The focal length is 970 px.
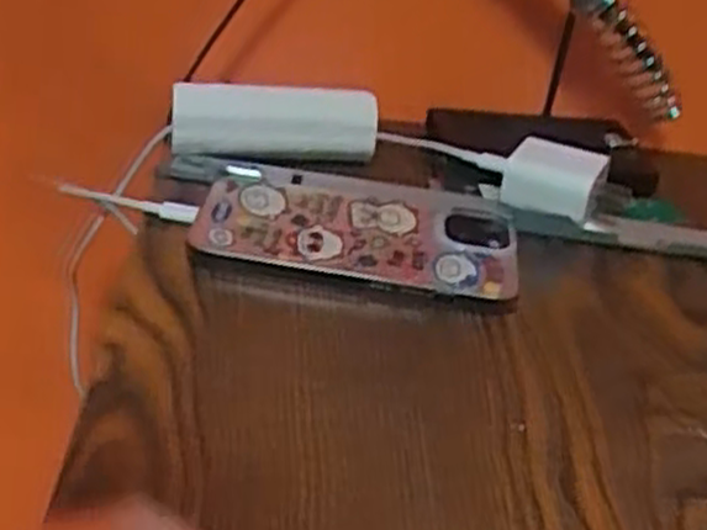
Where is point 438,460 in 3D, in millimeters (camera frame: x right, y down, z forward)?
(29, 66, 326)

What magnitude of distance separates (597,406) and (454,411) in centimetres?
5.7

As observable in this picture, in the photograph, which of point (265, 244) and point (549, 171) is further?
point (549, 171)

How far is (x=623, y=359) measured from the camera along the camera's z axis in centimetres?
38.6

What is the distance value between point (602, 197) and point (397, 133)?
106 mm

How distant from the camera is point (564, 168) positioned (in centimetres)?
43.6

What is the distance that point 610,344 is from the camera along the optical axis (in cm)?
39.2

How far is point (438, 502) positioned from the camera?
0.31 m

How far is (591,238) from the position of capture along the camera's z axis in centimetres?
44.4

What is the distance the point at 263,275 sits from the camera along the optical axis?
1.297ft

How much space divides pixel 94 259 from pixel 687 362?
0.31 metres

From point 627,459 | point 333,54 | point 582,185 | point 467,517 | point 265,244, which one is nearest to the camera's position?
point 467,517

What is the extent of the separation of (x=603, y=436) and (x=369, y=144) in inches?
7.25

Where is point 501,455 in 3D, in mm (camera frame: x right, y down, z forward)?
(50, 65, 331)

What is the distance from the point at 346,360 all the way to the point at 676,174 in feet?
0.82

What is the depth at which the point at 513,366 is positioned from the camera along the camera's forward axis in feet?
1.22

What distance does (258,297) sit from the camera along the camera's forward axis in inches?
15.55

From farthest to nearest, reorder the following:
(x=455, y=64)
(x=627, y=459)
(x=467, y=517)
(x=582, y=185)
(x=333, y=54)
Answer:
(x=455, y=64) > (x=333, y=54) > (x=582, y=185) > (x=627, y=459) > (x=467, y=517)

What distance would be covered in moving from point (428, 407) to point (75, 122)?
19.6 cm

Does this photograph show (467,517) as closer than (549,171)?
Yes

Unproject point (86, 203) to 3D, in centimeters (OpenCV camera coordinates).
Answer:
(-12.8, -2.9, 45.9)

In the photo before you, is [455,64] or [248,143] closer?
[248,143]

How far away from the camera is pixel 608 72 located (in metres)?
0.49
